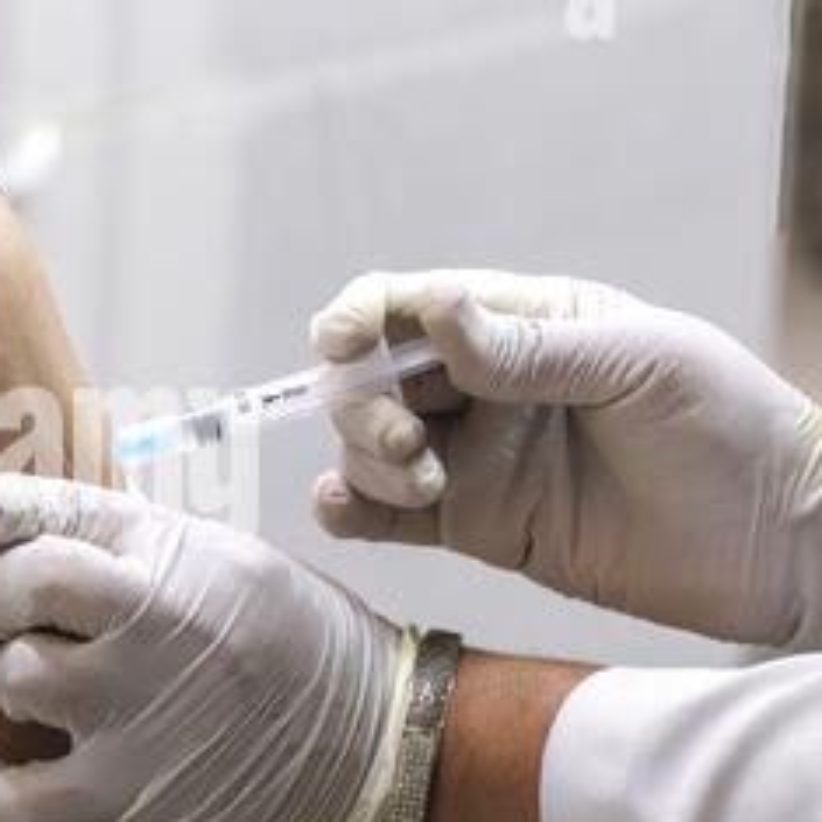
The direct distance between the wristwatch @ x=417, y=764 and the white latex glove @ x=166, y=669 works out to 72 millimeters.
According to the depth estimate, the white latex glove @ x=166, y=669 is 759 millimeters from the camera.
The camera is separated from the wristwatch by 768 millimeters.
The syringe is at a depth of 810 millimeters.
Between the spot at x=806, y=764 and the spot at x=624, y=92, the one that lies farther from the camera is the spot at x=624, y=92.
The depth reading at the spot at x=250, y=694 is 769 millimeters.
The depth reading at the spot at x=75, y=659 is 745 millimeters.
